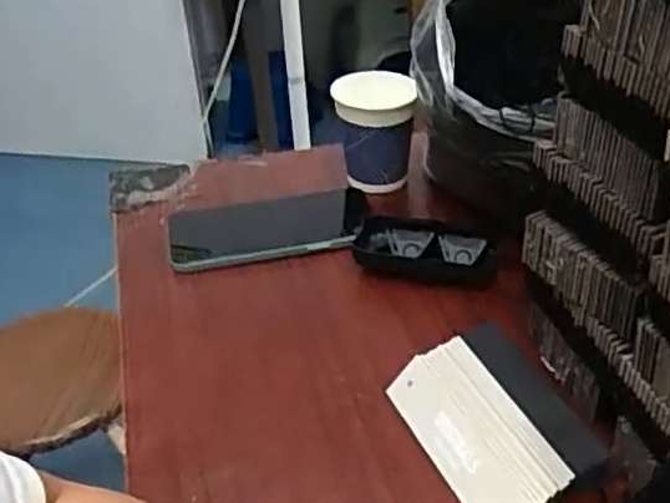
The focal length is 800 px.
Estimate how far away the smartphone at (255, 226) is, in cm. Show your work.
Edge pixels: (168, 242), (369, 214)
True size across the view ≈ 16.3 cm
Apparent size = √((369 − 168)² + (242 − 214)²) = 203 px
Depth = focal length × true size / apparent size = 800 × 16.3 / 203 = 64.2 cm
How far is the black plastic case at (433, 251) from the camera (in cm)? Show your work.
Edge pixels: (352, 242), (497, 258)
True size across the view ≈ 11.0 cm
Apparent size = √((497 − 352)² + (258 − 242)²) = 146 px
Depth = focal length × true size / apparent size = 800 × 11.0 / 146 = 60.3 cm
